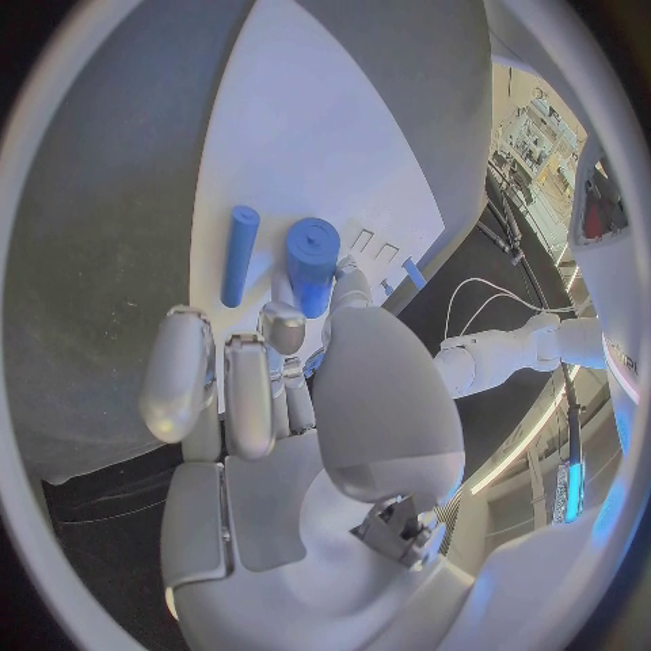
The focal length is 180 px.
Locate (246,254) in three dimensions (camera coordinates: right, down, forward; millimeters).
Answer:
(-36, -28, 84)

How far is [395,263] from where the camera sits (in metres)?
0.251

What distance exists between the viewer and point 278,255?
120 millimetres

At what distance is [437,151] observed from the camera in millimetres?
127

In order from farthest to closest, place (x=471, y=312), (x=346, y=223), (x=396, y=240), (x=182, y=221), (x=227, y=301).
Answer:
(x=471, y=312) > (x=396, y=240) > (x=346, y=223) > (x=227, y=301) > (x=182, y=221)

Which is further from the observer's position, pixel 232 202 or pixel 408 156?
pixel 408 156

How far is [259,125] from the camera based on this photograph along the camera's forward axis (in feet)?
0.189

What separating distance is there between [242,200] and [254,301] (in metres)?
0.070

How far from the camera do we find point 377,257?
17.1cm

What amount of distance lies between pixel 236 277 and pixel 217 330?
0.199 feet

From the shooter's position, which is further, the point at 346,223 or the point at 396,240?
the point at 396,240

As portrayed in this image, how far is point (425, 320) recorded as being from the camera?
0.725 m

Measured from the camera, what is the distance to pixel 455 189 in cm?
20.5

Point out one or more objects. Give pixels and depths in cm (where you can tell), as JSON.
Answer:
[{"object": "blue rod", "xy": [239, 252], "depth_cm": 8.1}, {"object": "task board", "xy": [341, 122], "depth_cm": 7.4}, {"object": "blue cylinder", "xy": [312, 262]}]

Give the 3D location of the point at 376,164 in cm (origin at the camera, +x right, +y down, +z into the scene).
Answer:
(4.0, -9.0, 10.7)

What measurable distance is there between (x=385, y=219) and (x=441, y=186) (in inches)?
4.28

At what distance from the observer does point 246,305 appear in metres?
0.134

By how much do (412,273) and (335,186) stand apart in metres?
0.202
